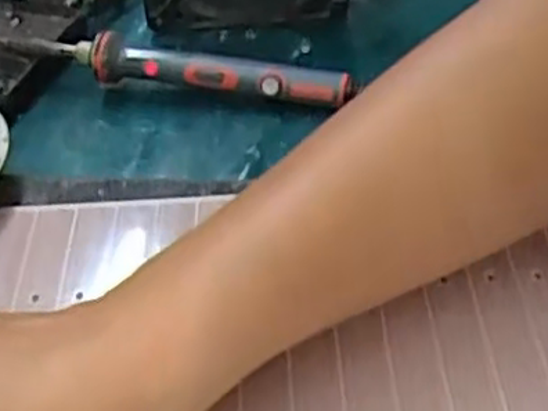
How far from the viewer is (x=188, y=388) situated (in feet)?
0.917

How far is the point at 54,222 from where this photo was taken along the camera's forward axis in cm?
39.8

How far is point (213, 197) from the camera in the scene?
15.94 inches

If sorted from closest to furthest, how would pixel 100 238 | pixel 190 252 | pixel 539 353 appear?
1. pixel 190 252
2. pixel 539 353
3. pixel 100 238

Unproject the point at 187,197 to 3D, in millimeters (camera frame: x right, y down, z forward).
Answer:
(-37, -4, 408)

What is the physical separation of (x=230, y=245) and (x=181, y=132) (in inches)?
8.00

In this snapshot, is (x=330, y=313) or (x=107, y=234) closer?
(x=330, y=313)

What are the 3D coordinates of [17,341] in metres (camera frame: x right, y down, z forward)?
(-0.076, 0.040, 0.275)

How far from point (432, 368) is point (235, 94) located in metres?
0.211

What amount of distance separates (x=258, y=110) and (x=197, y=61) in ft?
0.139

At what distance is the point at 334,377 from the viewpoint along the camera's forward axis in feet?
1.046

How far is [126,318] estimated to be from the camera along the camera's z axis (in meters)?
0.283

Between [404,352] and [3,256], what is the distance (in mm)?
165

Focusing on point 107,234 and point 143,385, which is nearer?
point 143,385

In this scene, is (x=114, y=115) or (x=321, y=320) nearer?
(x=321, y=320)

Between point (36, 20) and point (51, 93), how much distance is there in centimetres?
7.6

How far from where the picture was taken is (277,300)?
11.50 inches

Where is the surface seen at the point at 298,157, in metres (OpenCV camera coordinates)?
(0.008, -0.016, 0.313)

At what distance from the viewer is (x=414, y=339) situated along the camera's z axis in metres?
0.335

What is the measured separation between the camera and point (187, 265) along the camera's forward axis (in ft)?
0.967

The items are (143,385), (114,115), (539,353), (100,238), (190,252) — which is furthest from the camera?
(114,115)

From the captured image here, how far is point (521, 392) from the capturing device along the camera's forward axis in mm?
318

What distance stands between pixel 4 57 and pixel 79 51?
4.6 centimetres
